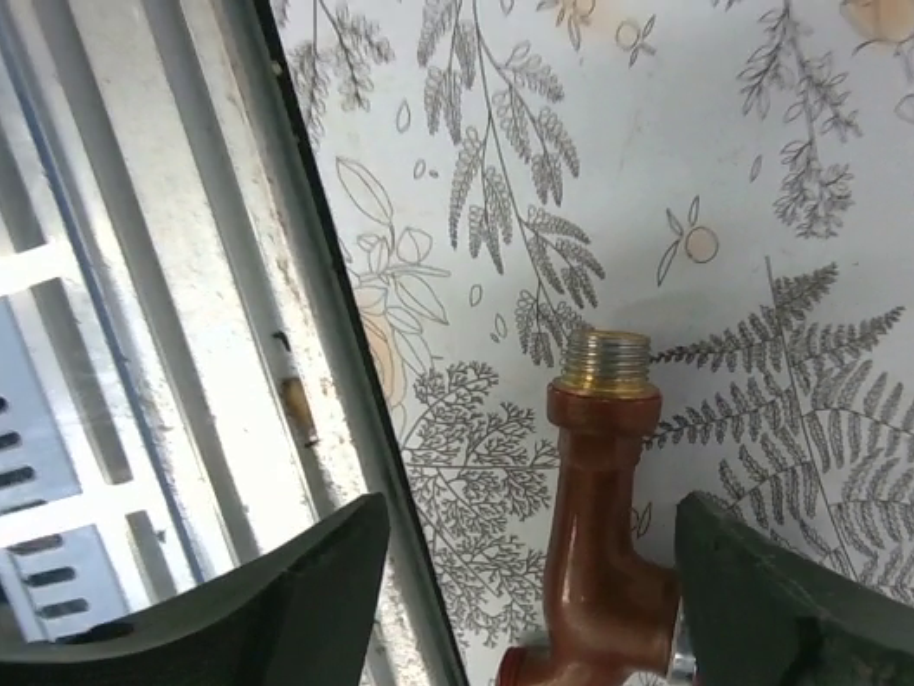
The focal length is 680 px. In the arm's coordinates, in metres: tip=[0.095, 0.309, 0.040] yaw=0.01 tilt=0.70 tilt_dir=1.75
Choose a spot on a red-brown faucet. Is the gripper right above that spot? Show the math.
Red-brown faucet: at (608, 601)
Going straight down, the gripper lands at: (548, 469)
Offset right in the image ≈ 0.018 m
Offset up in the image ≈ -0.027 m
Image right, in the arm's axes = (cos(yaw), sin(yaw)) = (cos(0.01), sin(0.01)) = (1.000, 0.010)
Image up, in the arm's axes = (-sin(yaw), cos(yaw)) = (-0.010, 1.000)
Move = offset right × image right + offset up × image up = 0.018 × (1.000, 0.010) + (-0.027) × (-0.010, 1.000) = (0.018, -0.027) m
Target = tip + move = (0.095, 0.309) + (0.018, -0.027) = (0.113, 0.282) m
Distance to move = √(0.018² + (-0.027)²) = 0.032 m
Lined up (within 0.02 m)? 0.032 ≥ 0.02, so no
